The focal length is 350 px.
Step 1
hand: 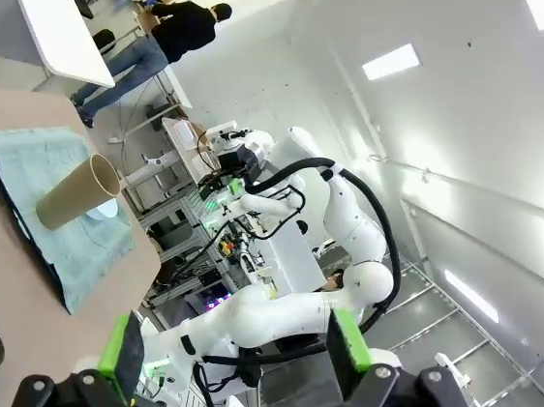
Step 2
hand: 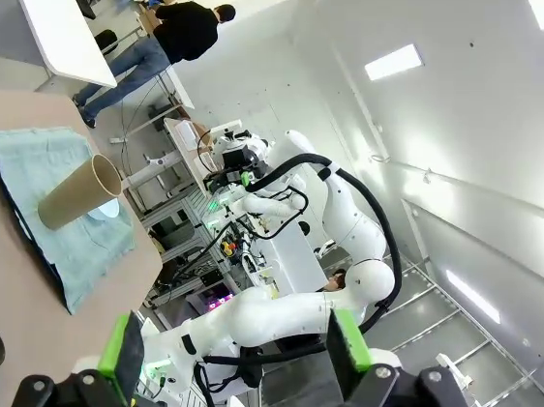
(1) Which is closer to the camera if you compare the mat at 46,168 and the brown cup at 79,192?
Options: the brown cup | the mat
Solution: the brown cup
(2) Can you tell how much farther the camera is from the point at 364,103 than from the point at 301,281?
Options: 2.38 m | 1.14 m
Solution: 1.14 m
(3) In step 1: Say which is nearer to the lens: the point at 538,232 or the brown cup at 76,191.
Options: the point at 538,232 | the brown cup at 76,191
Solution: the brown cup at 76,191
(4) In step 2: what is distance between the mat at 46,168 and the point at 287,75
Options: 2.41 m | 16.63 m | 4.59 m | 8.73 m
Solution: 4.59 m
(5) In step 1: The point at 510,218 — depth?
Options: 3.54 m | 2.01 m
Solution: 2.01 m
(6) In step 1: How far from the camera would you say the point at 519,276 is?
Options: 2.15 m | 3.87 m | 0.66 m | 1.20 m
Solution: 2.15 m
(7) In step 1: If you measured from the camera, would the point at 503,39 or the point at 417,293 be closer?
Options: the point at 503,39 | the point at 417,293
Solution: the point at 503,39
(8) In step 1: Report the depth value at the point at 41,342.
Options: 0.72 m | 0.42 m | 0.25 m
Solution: 0.42 m
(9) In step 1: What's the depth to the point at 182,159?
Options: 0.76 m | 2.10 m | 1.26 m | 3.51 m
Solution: 2.10 m
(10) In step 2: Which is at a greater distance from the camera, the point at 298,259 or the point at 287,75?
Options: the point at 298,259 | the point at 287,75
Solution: the point at 287,75
